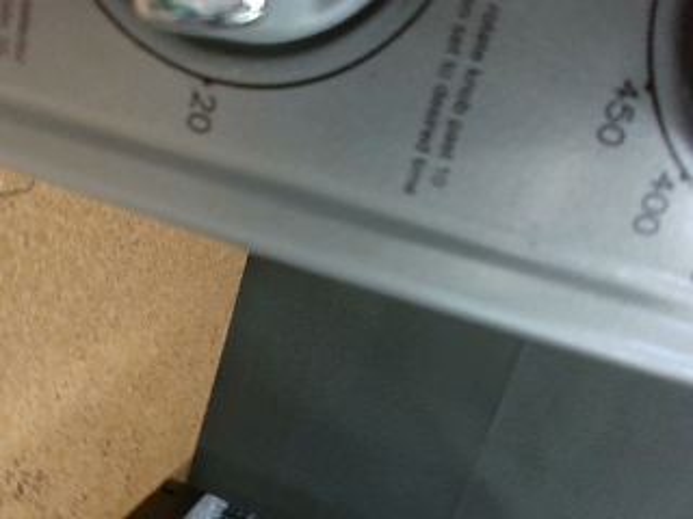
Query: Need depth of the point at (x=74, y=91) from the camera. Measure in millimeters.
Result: It's 72 mm away.
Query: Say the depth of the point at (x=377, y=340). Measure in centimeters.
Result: 44.1 cm or so.
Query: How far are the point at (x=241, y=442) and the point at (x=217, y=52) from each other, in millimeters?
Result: About 452 mm.
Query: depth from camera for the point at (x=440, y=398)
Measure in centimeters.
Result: The point at (x=440, y=398) sits about 43.8 cm away.
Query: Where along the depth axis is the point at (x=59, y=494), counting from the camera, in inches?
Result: 12.5 in, roughly.
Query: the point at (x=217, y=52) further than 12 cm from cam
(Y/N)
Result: N
